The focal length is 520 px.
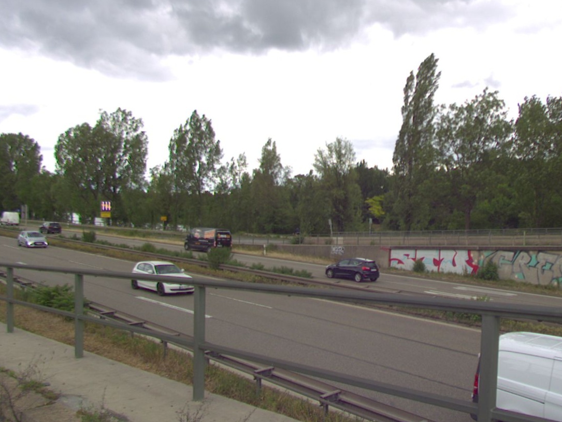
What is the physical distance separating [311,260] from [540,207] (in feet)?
74.7

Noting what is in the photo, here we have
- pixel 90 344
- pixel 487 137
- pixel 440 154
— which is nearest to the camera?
pixel 90 344

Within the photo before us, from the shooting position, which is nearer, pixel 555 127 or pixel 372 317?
pixel 372 317

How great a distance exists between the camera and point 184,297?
25719 mm

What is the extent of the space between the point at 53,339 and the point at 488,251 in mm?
27901

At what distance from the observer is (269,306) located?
2357 cm

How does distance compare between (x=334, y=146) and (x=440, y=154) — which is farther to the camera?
(x=334, y=146)

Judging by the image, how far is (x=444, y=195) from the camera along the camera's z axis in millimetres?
44061

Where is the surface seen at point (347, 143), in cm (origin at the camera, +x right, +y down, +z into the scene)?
(836, -820, 6474)

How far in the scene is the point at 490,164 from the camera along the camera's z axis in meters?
42.7

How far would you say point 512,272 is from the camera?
109 feet

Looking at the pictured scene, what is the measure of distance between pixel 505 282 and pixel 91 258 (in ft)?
108

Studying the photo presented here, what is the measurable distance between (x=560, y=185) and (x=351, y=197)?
36.3m

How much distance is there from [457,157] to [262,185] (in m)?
34.4

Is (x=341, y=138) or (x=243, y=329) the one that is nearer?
(x=243, y=329)

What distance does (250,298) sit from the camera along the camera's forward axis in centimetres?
2561

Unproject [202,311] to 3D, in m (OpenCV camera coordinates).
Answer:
(-3.15, 4.05, 21.76)

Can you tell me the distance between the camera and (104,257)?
45.4 metres

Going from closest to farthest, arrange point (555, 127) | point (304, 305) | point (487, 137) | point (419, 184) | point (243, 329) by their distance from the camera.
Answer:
point (243, 329) < point (304, 305) < point (555, 127) < point (487, 137) < point (419, 184)

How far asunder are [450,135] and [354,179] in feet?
67.7

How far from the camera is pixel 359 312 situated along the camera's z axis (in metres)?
22.3

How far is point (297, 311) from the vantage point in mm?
22367

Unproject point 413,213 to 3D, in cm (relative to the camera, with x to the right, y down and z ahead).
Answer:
(1472, 31, 5618)
